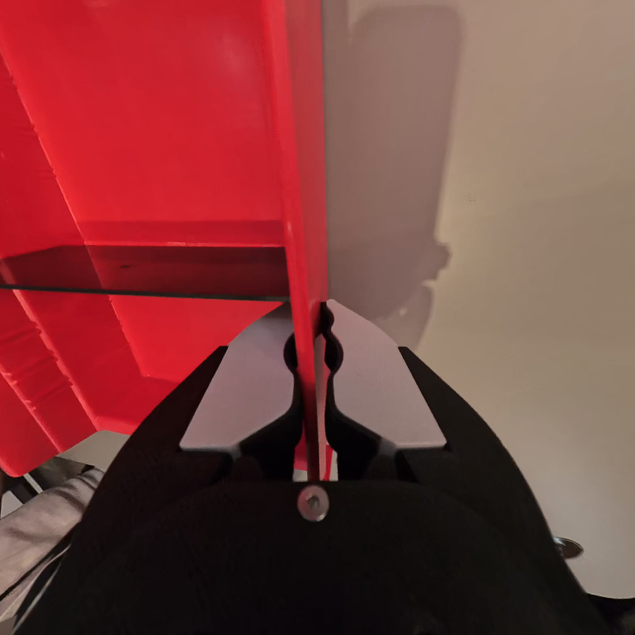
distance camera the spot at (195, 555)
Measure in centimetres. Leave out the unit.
4.4
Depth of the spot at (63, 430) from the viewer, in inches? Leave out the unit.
7.8
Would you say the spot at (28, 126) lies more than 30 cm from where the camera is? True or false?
False
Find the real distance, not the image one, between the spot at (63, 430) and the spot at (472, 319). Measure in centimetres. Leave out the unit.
29.6
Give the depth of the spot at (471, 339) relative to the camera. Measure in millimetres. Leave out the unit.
169
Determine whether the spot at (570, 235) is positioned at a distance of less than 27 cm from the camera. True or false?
True
